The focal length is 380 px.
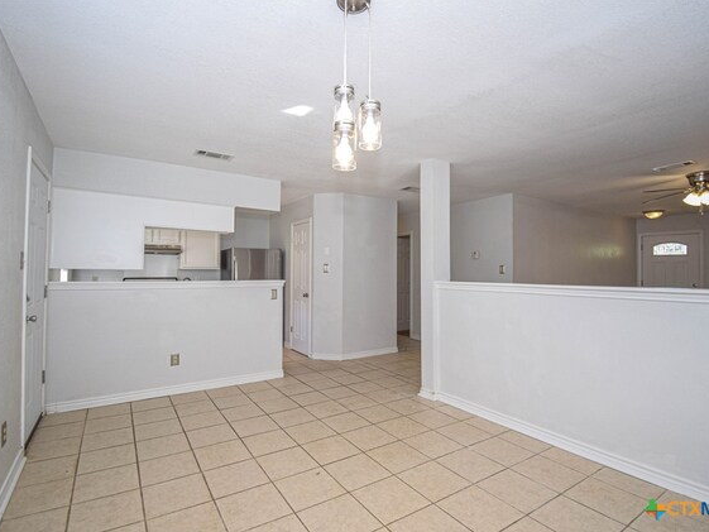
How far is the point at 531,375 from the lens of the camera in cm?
298

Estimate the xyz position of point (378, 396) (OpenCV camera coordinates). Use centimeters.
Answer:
(24, 131, 379)

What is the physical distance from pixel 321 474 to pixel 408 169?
307 cm

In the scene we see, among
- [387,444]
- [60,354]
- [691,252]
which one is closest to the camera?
[387,444]

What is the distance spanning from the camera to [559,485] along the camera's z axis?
7.39 ft

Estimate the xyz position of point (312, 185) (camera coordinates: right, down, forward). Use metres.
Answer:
(-0.54, -1.04, 4.87)

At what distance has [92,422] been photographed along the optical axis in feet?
10.1

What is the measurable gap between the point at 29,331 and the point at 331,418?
2363 millimetres

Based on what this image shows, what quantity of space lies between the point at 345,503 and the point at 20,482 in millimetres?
1927

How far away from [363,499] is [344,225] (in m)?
3.74

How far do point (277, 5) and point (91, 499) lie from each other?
268cm

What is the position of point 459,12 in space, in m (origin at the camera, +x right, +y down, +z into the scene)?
(0.46, -1.11, 1.66)

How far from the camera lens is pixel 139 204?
378 cm

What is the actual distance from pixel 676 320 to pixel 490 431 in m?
1.49

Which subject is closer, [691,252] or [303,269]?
[303,269]

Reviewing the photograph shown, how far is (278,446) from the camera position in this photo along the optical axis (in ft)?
8.81

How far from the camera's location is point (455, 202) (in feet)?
20.2

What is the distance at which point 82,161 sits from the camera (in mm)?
3478

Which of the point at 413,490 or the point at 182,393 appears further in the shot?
the point at 182,393

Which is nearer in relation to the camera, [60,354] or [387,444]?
[387,444]

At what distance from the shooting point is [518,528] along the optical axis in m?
1.87

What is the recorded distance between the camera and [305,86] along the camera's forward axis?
2.30 m

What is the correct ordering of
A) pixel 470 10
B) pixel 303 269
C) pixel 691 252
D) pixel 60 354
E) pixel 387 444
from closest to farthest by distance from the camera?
1. pixel 470 10
2. pixel 387 444
3. pixel 60 354
4. pixel 303 269
5. pixel 691 252
